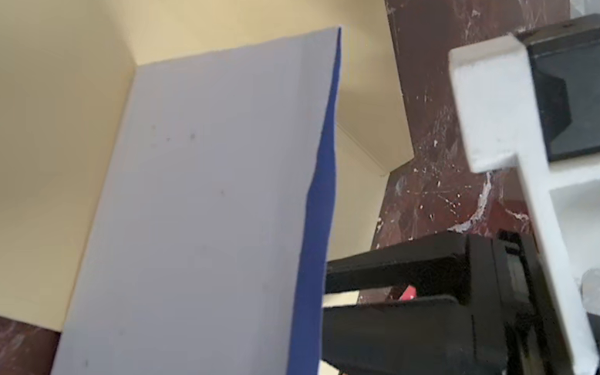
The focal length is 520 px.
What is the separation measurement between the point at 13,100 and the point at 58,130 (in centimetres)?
1.3

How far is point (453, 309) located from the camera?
14.8 cm

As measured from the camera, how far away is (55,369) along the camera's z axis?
0.523 feet

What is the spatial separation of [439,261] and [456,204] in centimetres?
17.5

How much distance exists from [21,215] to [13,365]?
0.120 ft

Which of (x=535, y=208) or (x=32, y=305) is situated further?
(x=32, y=305)

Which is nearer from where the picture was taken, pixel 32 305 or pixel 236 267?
pixel 236 267

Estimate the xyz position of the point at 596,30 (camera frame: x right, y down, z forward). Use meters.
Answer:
(0.073, -0.036, 0.115)

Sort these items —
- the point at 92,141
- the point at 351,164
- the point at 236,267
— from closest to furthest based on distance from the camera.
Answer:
the point at 236,267 → the point at 92,141 → the point at 351,164

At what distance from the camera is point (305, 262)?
103mm

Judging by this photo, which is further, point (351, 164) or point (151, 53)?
point (351, 164)

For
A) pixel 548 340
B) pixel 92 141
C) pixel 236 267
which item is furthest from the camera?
pixel 92 141

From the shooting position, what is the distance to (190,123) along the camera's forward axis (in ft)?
0.465

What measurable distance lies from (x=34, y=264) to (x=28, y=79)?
0.153 ft

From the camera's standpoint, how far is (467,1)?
0.350m

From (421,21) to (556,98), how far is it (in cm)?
19.6

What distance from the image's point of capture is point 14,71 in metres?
0.148

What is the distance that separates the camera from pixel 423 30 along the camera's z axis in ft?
1.001

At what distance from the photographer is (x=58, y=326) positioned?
0.529 feet

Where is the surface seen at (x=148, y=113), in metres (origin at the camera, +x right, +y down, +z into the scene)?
(-0.042, -0.021, 0.159)

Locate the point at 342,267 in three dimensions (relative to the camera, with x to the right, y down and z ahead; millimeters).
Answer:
(17, 26, 189)

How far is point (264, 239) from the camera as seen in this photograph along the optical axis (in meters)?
0.114
